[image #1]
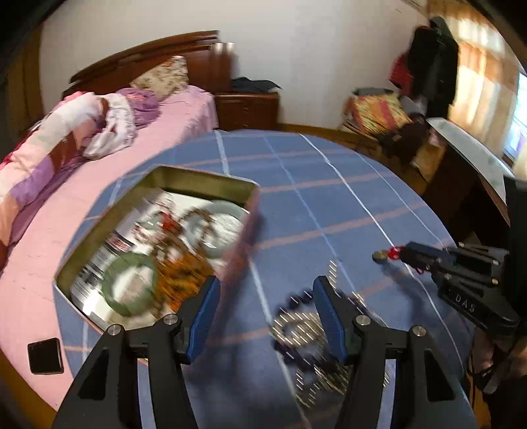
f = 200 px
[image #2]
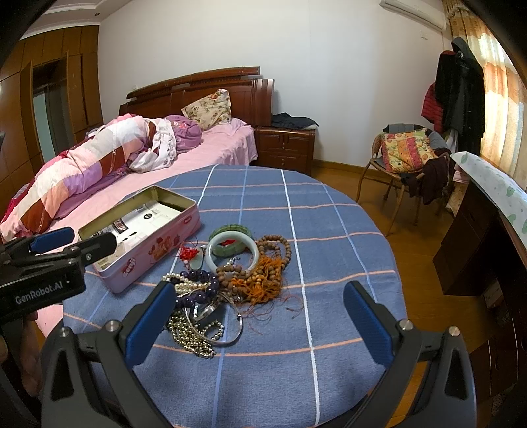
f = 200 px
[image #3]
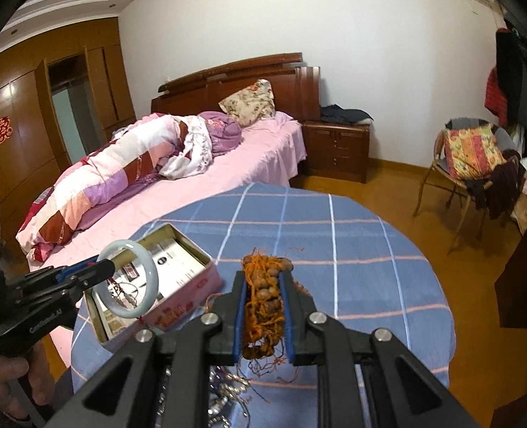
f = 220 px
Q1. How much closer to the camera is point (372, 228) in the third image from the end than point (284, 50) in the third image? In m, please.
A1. 1.286 m

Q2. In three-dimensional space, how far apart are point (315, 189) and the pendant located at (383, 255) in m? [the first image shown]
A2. 0.142 m

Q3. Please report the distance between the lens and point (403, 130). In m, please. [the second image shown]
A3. 1.125 m

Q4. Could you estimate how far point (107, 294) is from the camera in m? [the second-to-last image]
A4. 0.219 m

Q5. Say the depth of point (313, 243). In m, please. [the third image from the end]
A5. 0.226 m

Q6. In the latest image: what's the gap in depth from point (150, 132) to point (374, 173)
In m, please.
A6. 0.812 m

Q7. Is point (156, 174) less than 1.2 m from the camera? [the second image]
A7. yep

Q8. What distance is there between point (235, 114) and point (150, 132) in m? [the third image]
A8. 0.864 m

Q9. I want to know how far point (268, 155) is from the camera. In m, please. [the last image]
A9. 1.162 m

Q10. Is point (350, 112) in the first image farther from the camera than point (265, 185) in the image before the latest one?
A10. yep

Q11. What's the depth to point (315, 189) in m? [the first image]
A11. 0.294 m

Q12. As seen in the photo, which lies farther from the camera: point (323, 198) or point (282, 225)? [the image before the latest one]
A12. point (323, 198)

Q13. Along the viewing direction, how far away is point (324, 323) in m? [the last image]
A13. 0.071 m

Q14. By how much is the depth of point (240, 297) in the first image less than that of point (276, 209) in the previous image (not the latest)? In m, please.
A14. 0.205 m

